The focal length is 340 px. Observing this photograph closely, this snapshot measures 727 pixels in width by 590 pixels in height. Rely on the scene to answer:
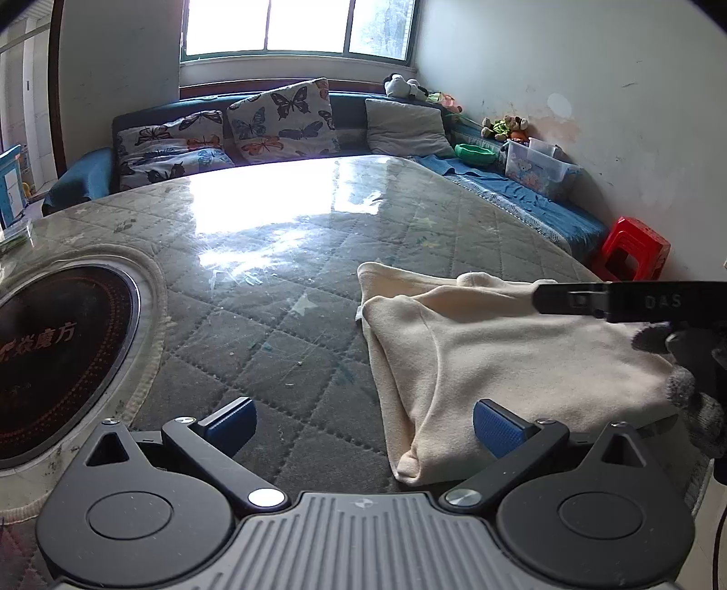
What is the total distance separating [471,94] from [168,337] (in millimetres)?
2778

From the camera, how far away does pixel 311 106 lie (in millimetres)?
1652

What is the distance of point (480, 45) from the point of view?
1.831 metres

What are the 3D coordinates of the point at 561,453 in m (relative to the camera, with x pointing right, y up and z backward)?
(0.056, -0.038, -0.079)

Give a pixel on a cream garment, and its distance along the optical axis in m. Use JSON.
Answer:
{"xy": [500, 345], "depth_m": 0.206}

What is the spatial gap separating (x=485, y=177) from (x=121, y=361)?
1.947 metres

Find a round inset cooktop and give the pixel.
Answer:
(55, 354)

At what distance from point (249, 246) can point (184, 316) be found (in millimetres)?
109

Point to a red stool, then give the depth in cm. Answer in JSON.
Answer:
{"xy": [636, 248], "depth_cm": 117.5}

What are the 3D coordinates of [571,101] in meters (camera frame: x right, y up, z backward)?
(1.269, 1.344, -1.457)

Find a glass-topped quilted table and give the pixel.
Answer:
(282,254)

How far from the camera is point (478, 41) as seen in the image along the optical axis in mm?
1827

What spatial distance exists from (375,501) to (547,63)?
8.192 ft

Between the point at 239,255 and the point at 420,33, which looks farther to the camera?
the point at 420,33

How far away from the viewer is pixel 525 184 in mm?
1725

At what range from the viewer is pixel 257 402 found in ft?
0.582

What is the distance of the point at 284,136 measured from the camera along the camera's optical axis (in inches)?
64.89

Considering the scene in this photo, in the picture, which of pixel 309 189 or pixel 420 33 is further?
pixel 420 33

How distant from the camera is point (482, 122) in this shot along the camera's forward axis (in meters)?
2.126

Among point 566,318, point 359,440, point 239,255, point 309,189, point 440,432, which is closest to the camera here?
point 440,432

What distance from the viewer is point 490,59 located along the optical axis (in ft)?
5.984
